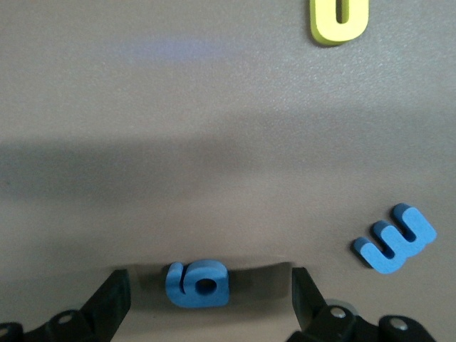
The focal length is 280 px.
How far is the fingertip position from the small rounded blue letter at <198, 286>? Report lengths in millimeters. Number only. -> 18
